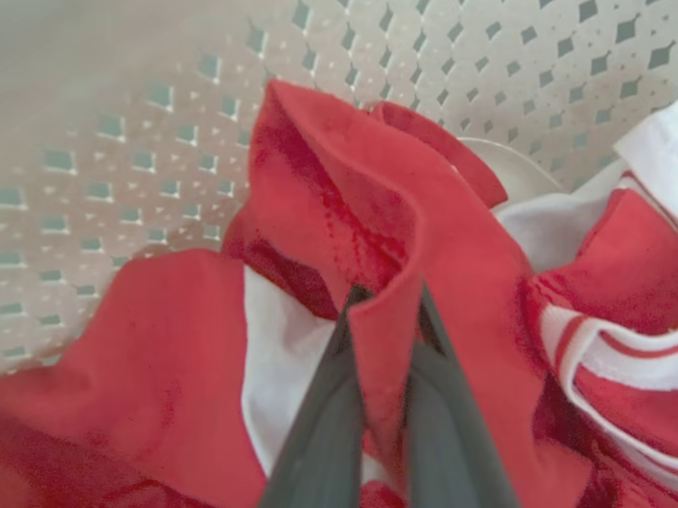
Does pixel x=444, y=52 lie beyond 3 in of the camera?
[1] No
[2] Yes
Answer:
[2] Yes
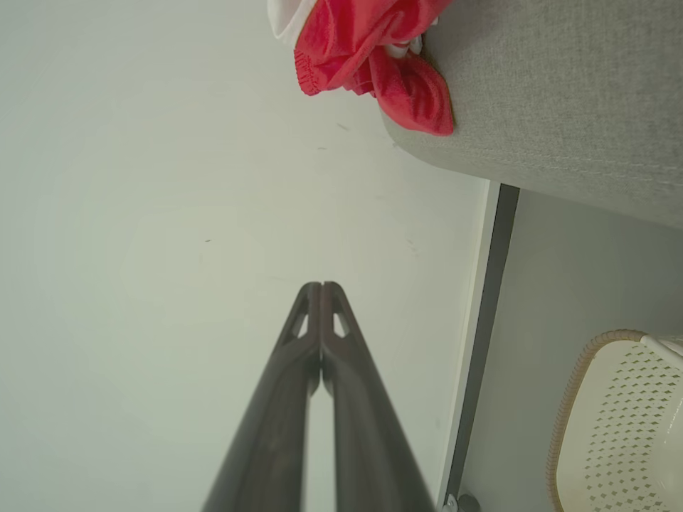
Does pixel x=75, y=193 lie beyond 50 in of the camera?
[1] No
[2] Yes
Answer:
[1] No
